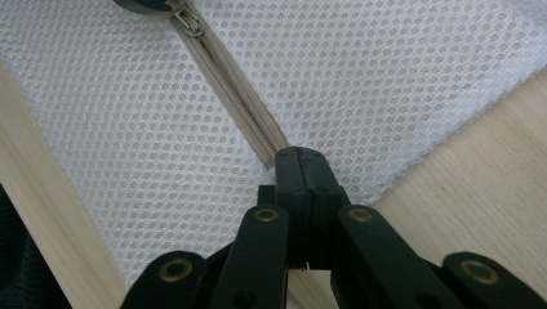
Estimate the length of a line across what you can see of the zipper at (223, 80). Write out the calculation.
Real size ≈ 1.4 cm
Edges: (213, 88), (240, 70)
Apparent size = sqrt((240 - 213)^2 + (88 - 70)^2) = 32 px
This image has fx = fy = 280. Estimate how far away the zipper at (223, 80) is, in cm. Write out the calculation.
Depth = focal length * real size / apparent size = 280 * 1.4 / 32 = 12.2 cm
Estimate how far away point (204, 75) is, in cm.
12.0
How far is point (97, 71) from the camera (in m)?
0.12
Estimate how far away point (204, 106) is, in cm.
11.9
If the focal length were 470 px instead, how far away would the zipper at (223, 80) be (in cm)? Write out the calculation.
Depth = focal length * real size / apparent size = 470 * 1.4 / 32 = 20.6 cm
